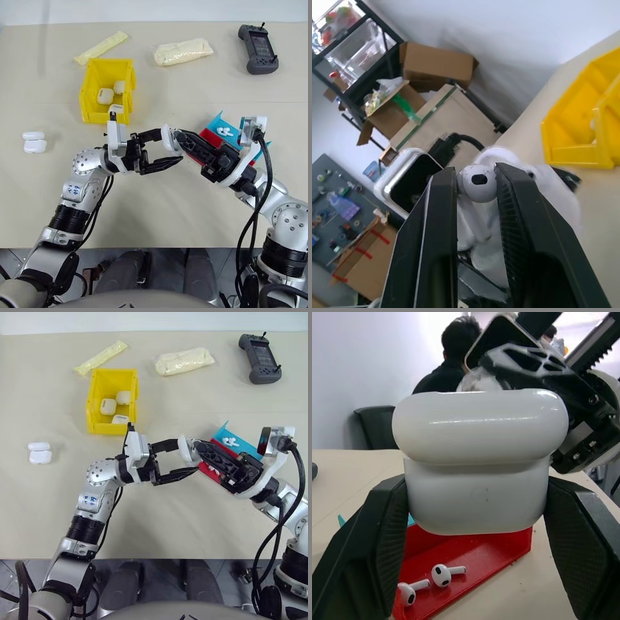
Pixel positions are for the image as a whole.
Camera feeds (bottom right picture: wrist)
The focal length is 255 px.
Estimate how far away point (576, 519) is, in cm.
7.0
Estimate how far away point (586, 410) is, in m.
0.123
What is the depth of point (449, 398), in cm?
7.8
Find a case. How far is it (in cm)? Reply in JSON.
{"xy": [478, 459], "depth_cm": 7.8}
